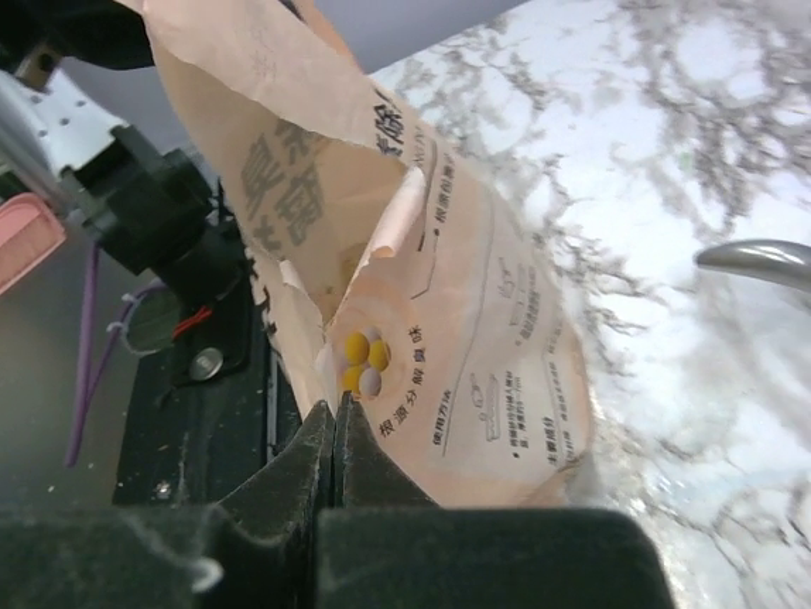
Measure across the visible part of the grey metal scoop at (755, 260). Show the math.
Actual size ≈ 1.8 cm
Edge pixels: (752, 278), (760, 240)
Apparent size = √((760 − 752)² + (278 − 240)²) = 39 px
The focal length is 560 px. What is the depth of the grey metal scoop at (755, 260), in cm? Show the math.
Depth = focal length × actual size / apparent size = 560 × 1.8 / 39 = 25.8 cm
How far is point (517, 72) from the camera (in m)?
0.50
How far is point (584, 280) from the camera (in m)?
0.35
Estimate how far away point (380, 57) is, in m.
0.62
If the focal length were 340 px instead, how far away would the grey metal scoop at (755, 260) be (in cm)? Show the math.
Depth = focal length × actual size / apparent size = 340 × 1.8 / 39 = 15.7 cm
